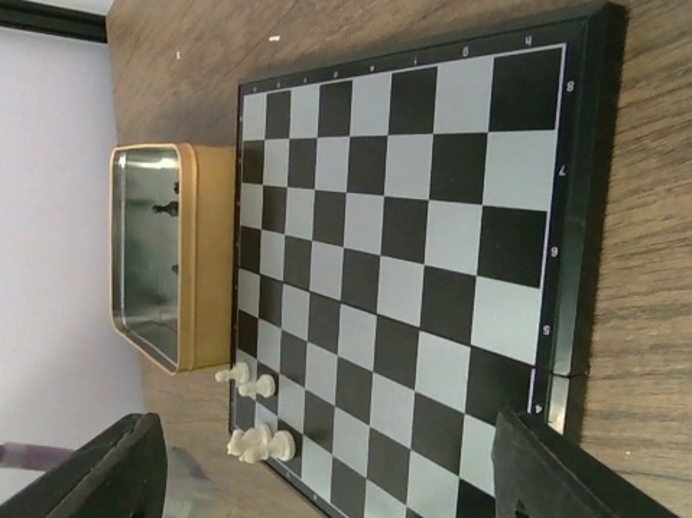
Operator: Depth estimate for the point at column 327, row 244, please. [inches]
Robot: About 13.4 inches
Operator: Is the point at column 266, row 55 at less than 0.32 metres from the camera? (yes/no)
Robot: No
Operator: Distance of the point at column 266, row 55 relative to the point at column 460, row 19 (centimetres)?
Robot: About 18.5 centimetres
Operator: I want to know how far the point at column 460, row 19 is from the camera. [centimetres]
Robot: About 27.4 centimetres
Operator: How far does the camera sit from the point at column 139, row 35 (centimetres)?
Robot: About 62.8 centimetres
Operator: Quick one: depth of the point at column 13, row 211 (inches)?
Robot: About 26.7 inches
